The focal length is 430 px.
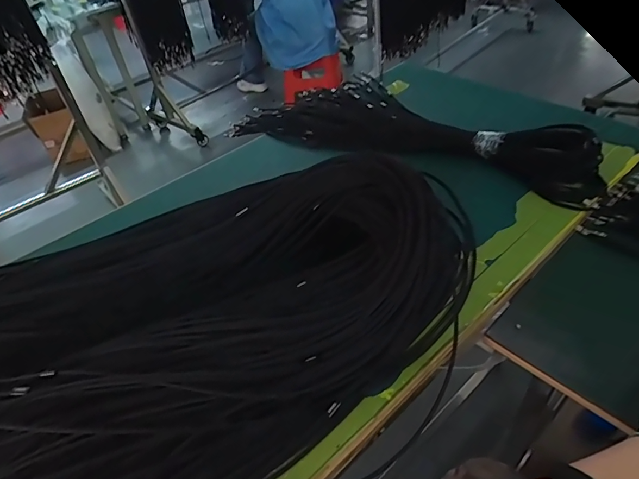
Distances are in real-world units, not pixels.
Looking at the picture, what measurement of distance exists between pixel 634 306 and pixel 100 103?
8.043 ft

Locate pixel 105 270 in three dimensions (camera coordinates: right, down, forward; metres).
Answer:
(-0.296, 0.043, 0.590)

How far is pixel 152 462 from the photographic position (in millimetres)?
403

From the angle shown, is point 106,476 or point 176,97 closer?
point 106,476

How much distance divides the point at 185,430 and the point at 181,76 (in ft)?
7.616

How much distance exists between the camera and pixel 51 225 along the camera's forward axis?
6.938 ft

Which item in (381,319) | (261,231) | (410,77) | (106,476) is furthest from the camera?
(410,77)

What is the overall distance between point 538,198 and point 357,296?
14.60 inches

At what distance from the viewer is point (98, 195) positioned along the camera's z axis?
209.4 cm

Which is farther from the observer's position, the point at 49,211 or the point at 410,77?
the point at 49,211

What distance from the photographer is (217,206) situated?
2.001 feet

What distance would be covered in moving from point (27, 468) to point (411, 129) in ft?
2.334

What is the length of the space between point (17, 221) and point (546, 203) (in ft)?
7.473

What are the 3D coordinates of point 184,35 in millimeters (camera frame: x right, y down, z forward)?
(-704, -1067, 2230)

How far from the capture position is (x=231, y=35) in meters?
2.500

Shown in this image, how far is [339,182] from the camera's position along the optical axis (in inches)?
21.27

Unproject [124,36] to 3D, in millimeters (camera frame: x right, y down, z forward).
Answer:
(-1045, -1088, 2295)

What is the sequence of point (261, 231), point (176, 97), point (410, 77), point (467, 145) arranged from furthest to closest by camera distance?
point (176, 97)
point (410, 77)
point (467, 145)
point (261, 231)

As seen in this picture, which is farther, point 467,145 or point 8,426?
point 467,145

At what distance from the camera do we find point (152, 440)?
0.409 meters

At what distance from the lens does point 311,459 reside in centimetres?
42.3

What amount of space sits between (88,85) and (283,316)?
7.438ft

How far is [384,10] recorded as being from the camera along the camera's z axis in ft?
7.758
